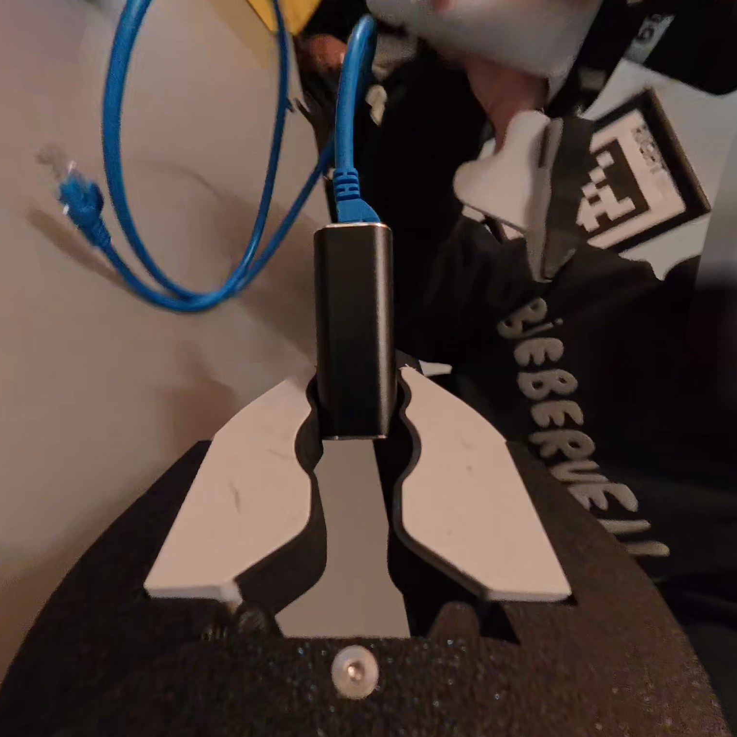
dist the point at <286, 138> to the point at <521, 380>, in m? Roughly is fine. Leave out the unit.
0.42
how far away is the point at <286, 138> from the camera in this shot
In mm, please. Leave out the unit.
531
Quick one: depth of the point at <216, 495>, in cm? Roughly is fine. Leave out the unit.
8
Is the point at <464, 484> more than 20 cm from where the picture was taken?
No
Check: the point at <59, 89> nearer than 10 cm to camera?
No
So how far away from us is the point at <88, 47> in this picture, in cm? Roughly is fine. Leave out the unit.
27
